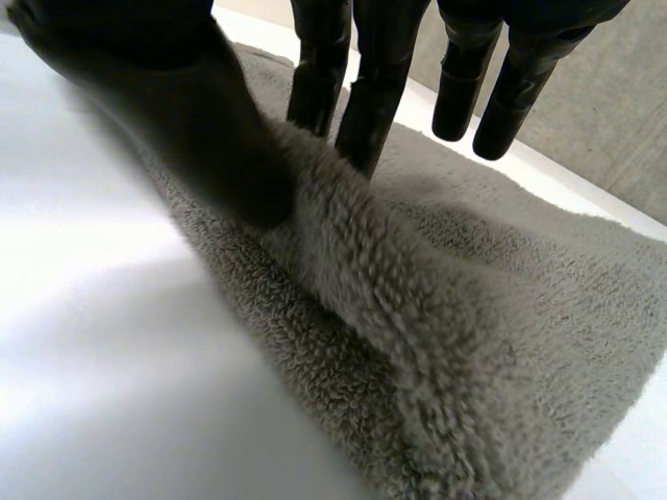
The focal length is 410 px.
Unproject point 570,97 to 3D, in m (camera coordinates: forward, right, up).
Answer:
(0.613, 0.363, 0.225)

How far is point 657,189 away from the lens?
0.545m

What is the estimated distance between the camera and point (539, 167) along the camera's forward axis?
55.9cm

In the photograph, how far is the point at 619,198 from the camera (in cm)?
57.7

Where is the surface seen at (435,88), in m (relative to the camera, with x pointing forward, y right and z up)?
(0.784, 0.202, 0.304)

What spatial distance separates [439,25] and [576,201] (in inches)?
18.66

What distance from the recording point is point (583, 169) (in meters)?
0.608

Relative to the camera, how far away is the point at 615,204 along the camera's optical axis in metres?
0.538

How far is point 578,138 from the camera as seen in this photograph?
610 millimetres

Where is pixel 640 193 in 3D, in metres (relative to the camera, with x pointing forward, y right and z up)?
(0.559, 0.427, 0.073)

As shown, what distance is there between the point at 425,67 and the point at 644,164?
16.51 inches

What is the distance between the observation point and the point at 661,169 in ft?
1.773

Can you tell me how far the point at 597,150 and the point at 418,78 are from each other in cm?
36.2

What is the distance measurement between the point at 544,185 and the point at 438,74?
0.396 metres

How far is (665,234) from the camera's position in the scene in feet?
1.647

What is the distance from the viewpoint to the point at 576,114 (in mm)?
609

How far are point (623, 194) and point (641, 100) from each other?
4.97 inches
